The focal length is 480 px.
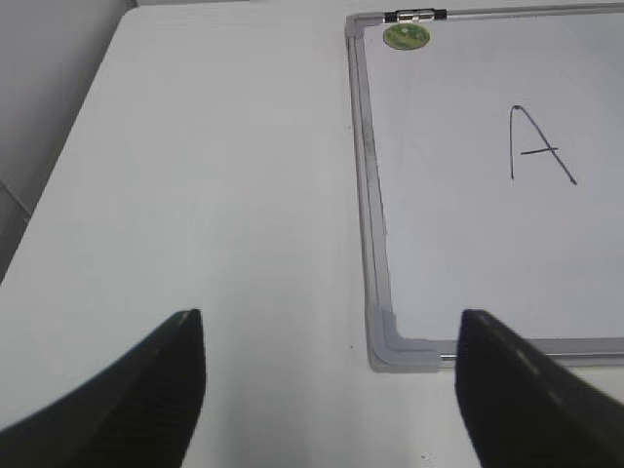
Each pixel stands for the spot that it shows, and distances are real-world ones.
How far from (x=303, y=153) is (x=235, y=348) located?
20.3cm

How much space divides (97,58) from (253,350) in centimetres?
46.9

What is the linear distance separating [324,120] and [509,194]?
19.4cm

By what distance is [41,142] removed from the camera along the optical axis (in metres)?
0.532

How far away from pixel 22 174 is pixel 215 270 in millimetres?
269

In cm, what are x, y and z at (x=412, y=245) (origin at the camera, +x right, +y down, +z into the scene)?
(8.3, 2.2, 39.5)

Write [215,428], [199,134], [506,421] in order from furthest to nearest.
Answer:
[199,134] → [215,428] → [506,421]

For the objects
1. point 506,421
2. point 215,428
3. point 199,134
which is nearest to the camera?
point 506,421

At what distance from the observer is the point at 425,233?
401mm

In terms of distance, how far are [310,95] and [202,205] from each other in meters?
0.179

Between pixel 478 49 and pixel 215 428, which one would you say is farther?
pixel 478 49

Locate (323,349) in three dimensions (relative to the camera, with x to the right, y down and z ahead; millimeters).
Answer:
(8, 95, 346)

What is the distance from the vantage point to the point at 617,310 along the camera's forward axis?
0.350 metres

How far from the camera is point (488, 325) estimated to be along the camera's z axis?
4.11 inches

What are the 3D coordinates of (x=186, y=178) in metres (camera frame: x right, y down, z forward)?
(-0.119, -0.037, 0.456)

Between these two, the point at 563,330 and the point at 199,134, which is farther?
the point at 199,134

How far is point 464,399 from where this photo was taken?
112 mm

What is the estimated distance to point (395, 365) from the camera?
0.332m

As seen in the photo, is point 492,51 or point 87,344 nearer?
point 87,344

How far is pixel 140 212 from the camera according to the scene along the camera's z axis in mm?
434

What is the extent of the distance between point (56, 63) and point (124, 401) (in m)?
0.575

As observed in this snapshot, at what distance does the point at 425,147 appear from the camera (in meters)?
0.461

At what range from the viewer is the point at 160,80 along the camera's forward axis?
55.2 cm
